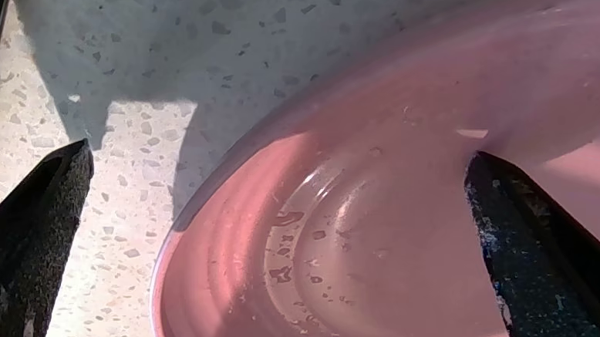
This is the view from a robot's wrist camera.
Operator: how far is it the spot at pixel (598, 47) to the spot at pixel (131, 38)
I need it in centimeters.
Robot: 9.1 centimeters
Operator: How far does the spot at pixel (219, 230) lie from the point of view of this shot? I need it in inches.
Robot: 5.1 inches
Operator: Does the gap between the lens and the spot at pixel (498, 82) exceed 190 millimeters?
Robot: No
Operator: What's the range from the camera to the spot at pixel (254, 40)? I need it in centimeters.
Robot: 10.2 centimeters
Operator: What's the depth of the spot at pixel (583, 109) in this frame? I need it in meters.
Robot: 0.119 meters
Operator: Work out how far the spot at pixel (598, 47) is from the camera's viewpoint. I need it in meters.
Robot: 0.106 meters
